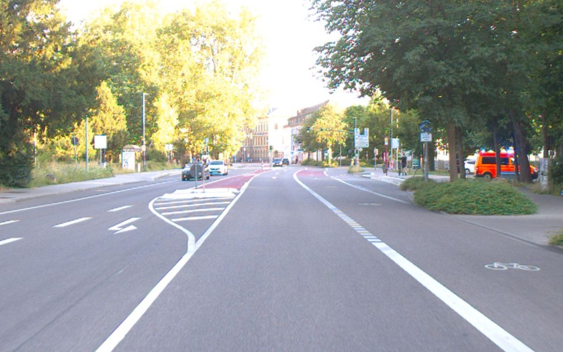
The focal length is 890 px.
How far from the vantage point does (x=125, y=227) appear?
65.6 feet

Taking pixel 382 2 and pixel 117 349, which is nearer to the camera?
pixel 117 349

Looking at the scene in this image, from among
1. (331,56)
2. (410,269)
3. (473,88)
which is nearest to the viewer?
(410,269)

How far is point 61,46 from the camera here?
45.0m

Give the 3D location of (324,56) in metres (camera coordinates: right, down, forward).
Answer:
(1.56, -4.09, 31.97)

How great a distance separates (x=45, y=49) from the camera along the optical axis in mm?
44412

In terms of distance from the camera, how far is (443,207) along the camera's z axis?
26708 mm

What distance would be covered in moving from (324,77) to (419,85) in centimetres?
378

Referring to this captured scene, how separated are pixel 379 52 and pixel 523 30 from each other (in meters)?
5.84

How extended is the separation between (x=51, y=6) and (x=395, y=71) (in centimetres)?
2212

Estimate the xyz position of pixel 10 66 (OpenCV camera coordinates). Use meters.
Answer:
(-12.81, -4.97, 42.29)

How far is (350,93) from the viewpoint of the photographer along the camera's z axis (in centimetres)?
3329

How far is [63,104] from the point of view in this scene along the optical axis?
139ft

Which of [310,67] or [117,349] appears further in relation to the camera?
[310,67]

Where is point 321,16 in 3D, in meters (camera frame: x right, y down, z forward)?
(1.42, -5.37, 31.43)

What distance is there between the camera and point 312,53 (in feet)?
104

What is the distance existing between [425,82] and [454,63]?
1.16 m

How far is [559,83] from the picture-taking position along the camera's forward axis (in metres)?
33.5

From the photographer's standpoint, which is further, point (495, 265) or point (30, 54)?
point (30, 54)

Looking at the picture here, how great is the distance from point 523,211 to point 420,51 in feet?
20.6

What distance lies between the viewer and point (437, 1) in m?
31.4

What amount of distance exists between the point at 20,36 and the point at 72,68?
10.5 ft

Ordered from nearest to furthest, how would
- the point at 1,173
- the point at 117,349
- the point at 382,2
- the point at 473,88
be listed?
the point at 117,349, the point at 473,88, the point at 382,2, the point at 1,173
